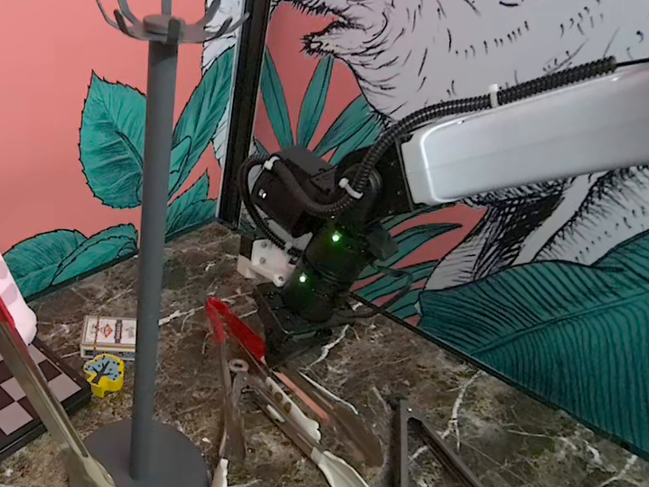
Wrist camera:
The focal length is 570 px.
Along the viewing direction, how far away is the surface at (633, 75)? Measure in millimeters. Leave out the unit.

413

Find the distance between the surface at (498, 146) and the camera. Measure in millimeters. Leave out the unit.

461

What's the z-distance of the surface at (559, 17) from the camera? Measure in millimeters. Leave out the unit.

748

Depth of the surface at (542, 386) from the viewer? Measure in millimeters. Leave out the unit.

883

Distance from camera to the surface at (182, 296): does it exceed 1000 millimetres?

nope

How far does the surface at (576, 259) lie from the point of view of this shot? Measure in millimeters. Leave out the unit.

813

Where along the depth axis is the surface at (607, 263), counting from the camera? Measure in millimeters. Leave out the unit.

797

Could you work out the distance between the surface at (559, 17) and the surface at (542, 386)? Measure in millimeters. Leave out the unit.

434

